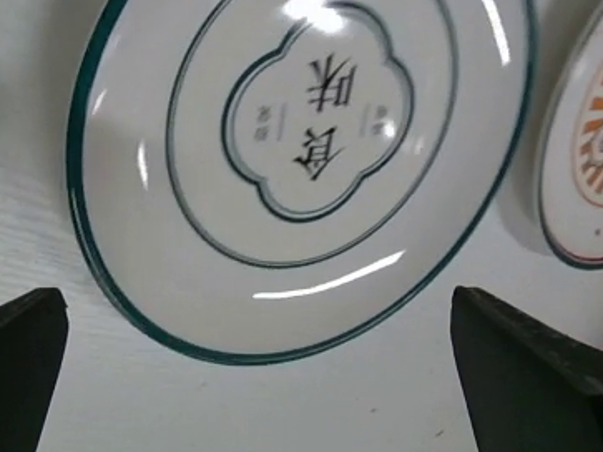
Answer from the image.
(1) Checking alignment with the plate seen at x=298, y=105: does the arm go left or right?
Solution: Compared with the jaws, the plate seen at x=298, y=105 is off to the right.
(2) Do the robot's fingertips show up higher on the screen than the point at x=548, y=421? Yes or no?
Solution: Yes.
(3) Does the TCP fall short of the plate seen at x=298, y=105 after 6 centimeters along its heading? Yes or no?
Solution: yes
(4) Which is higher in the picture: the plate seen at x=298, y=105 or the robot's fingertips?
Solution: In the picture, the plate seen at x=298, y=105 appears higher than the robot's fingertips.
